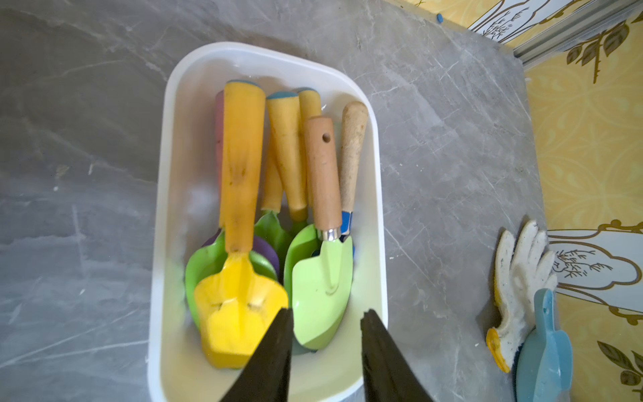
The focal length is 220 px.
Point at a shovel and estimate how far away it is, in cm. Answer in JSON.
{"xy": [322, 275], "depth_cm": 17.7}
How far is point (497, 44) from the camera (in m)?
0.43
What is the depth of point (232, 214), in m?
0.14
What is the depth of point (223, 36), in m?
0.23
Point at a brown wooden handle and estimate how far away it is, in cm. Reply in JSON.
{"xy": [320, 134], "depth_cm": 16.3}
